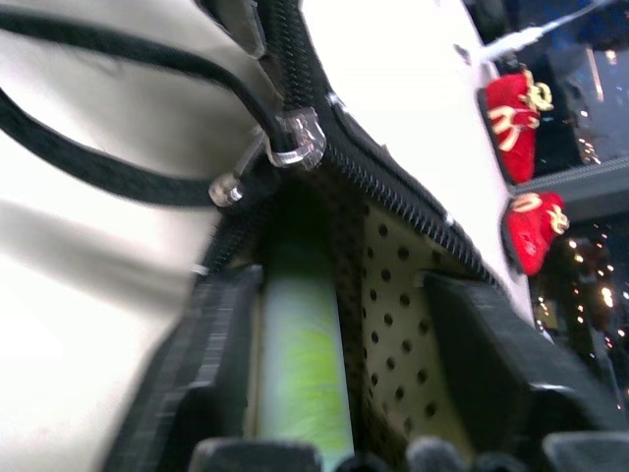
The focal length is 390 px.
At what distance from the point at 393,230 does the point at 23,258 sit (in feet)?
0.334

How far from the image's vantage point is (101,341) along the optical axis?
12.0 cm

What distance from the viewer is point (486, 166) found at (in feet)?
1.961

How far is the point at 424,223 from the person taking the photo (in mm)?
86

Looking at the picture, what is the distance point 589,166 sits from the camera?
82.9 cm

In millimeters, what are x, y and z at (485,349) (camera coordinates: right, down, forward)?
(29, 19, 65)

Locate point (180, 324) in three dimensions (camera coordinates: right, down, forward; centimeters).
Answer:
(-2.2, 1.5, 6.6)

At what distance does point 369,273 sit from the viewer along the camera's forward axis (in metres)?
0.107

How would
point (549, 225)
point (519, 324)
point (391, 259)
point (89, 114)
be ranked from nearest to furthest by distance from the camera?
point (519, 324)
point (391, 259)
point (89, 114)
point (549, 225)

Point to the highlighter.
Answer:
[302,364]

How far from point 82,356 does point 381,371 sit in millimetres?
88

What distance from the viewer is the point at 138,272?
0.436 feet

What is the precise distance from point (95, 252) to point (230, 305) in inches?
2.90

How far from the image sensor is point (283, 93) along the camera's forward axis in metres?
0.088

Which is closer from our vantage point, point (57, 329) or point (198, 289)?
point (198, 289)

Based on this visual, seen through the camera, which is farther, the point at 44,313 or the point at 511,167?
the point at 511,167

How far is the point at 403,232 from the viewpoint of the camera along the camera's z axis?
9.2cm

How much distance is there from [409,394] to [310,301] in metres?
0.034
